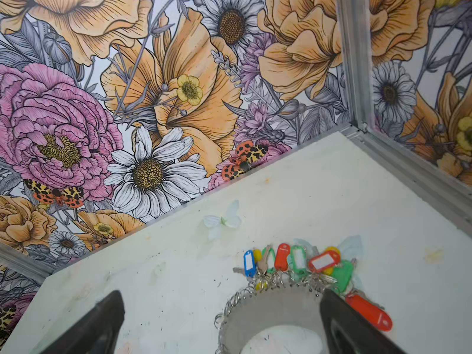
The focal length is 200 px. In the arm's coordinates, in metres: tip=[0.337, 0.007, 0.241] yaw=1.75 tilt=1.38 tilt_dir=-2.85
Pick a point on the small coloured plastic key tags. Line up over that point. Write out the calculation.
Small coloured plastic key tags: pixel (296, 263)
Where the gripper would land: below the image
Gap right in the image ≈ 0.016 m
Gap up in the image ≈ 0.132 m
Image right, in the arm's axes = (cos(yaw), sin(yaw)) = (cos(1.75), sin(1.75)) = (-0.178, 0.984)
Image up, in the arm's axes = (-sin(yaw), cos(yaw)) = (-0.984, -0.178)
Move = gap right * image right + gap up * image up = 0.016 * (-0.178, 0.984) + 0.132 * (-0.984, -0.178) = (-0.133, -0.008) m
Target = tip + move = (0.337, 0.007) + (-0.133, -0.008) = (0.204, -0.001) m
Distance to move = sqrt((-0.133)^2 + (-0.008)^2) = 0.133 m
Already lined up (within 0.02 m)? 0.133 >= 0.02, so no
